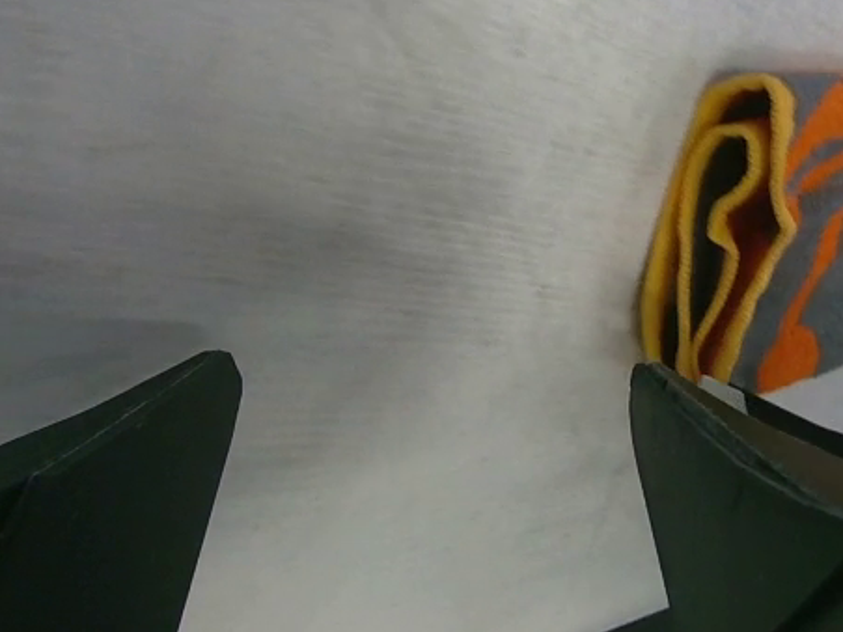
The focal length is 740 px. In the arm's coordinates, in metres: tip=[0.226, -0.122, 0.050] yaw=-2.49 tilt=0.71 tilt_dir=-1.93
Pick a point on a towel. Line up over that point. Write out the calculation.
Towel: at (834, 198)
Going straight down, the gripper lands at: (343, 296)
Offset right in the image ≈ 0.184 m
Offset up in the image ≈ -0.014 m (measured parallel to the ground, though from here the point appears above the landing spot)
Image right, in the arm's axes = (cos(yaw), sin(yaw)) = (cos(-2.49), sin(-2.49)) = (-0.795, -0.606)
Image up, in the arm's axes = (-sin(yaw), cos(yaw)) = (0.606, -0.795)
Move = offset right · image right + offset up · image up = 0.184 · (-0.795, -0.606) + (-0.014) · (0.606, -0.795) = (-0.155, -0.100) m
New position = tip + move = (0.226, -0.122) + (-0.155, -0.100) = (0.071, -0.222) m
Length of the move = √((-0.155)² + (-0.100)²) = 0.184 m
Lined up before moving (within 0.02 m)? 0.184 ≥ 0.02, so no
